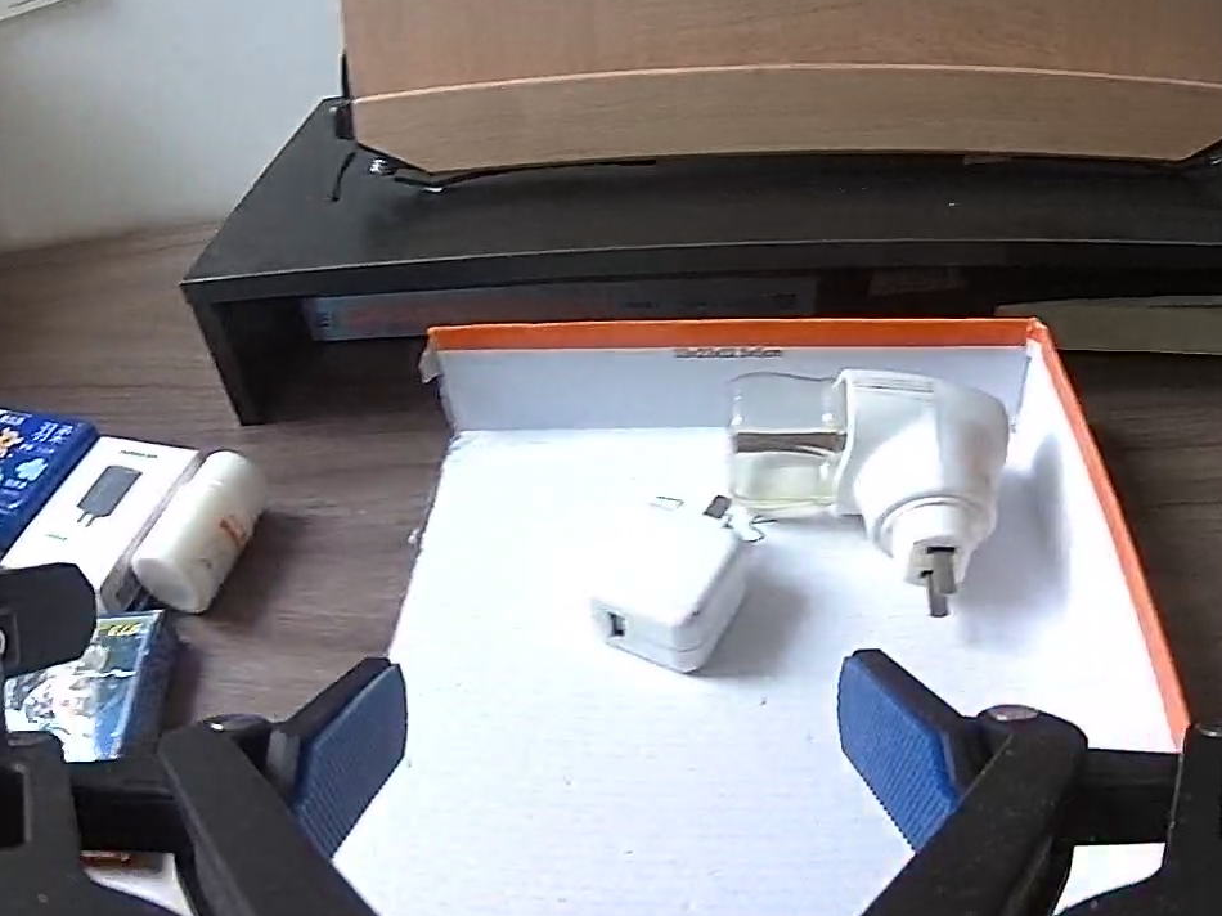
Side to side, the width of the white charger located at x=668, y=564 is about 4.5 centimeters.
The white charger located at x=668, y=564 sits 28.1 centimeters from the camera.
